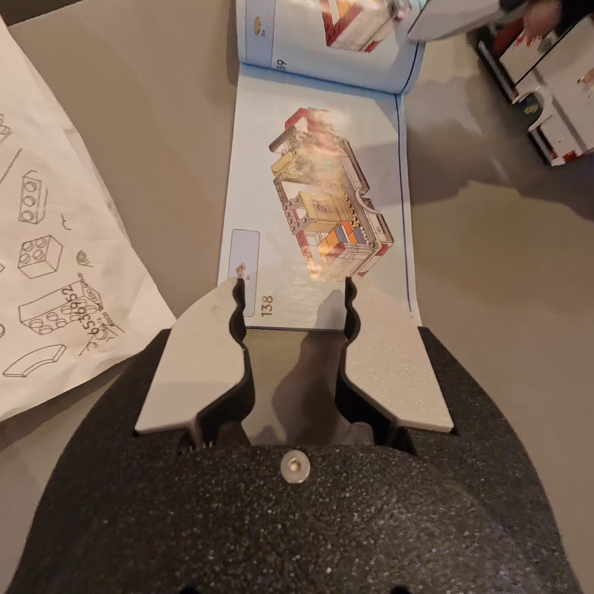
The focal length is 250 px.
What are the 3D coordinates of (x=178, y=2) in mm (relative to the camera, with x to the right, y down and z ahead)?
(-90, -223, 189)

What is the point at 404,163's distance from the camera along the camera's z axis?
18.6cm

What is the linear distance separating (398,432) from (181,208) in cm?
16.3

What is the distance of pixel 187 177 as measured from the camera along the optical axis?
0.161 m

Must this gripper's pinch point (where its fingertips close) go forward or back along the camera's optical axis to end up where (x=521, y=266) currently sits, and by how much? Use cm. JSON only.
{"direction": "forward", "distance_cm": 4.4}

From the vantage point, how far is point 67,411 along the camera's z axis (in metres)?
0.125

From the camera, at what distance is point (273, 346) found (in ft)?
0.486

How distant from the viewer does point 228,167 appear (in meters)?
0.167

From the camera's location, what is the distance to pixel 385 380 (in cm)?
7.2

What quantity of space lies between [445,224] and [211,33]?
0.227 metres

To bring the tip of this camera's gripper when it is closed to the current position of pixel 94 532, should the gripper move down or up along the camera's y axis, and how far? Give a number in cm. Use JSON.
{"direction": "down", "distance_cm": 4.9}

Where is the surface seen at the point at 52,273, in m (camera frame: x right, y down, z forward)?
(-0.109, -0.010, 0.111)

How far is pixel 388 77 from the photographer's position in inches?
6.98

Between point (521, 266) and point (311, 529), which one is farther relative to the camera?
point (521, 266)

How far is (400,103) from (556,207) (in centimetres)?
15.5

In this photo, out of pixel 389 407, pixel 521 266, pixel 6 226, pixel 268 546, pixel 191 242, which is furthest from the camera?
pixel 521 266

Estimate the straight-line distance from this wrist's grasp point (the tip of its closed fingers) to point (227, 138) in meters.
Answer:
0.113

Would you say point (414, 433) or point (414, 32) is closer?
point (414, 433)

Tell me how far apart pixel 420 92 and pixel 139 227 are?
0.244m

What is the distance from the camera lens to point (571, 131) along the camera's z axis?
194 mm

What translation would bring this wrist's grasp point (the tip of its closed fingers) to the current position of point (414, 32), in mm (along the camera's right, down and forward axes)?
(75, -159, 15)

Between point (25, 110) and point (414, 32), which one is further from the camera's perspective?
point (414, 32)

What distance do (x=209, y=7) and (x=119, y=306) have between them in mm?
240

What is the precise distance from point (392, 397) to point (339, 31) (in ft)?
0.708

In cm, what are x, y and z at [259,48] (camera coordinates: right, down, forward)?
(-2.5, -16.2, 16.3)

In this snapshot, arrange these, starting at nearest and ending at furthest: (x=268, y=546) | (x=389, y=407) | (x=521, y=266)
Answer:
1. (x=268, y=546)
2. (x=389, y=407)
3. (x=521, y=266)

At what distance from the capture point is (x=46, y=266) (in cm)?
11.1
